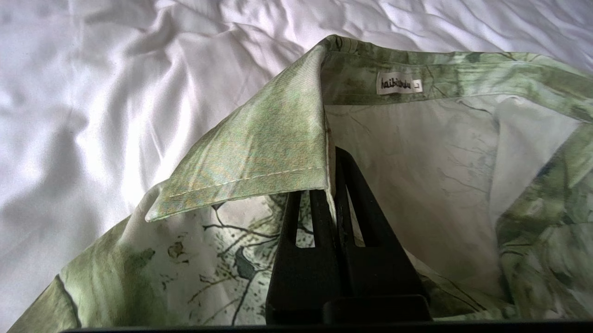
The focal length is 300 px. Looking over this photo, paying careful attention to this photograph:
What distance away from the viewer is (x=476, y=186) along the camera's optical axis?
238 mm

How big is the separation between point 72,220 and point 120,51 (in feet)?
0.432

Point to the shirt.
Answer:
(259,157)

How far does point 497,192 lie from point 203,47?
0.866ft

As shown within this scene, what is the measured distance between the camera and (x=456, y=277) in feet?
0.642

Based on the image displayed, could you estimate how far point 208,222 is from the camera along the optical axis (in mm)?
163

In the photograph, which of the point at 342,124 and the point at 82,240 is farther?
the point at 342,124

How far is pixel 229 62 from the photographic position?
0.243 meters

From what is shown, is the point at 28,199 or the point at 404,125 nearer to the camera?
the point at 28,199

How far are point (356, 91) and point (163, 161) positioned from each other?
0.151 m

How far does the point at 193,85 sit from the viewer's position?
0.221 metres

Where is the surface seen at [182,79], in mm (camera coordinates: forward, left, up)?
(221, 84, 68)

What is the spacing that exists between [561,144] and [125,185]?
0.311 metres

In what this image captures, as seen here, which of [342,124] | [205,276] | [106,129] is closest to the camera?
[205,276]

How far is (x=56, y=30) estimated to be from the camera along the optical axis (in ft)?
0.704

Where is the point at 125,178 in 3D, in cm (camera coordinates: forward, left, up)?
(17.6, 10.0, -0.4)

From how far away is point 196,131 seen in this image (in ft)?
0.662

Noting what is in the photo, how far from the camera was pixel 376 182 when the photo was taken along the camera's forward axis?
0.704ft
